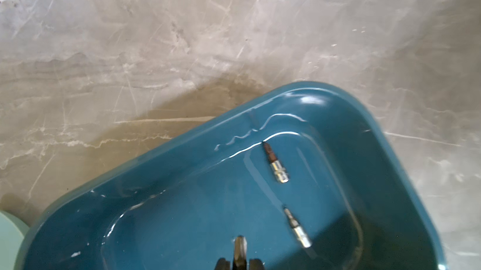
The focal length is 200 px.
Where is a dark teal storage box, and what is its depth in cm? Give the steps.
Position in the image: (380, 133)
Endpoints: (45, 210), (426, 210)
Apparent size = 426 − 45 = 381 px
Actual size ≈ 23.6 cm
Depth = focal length × actual size / apparent size = 200 × 23.6 / 381 = 12.4 cm
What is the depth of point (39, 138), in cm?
19.5
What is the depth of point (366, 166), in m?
0.15
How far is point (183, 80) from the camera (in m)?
0.21
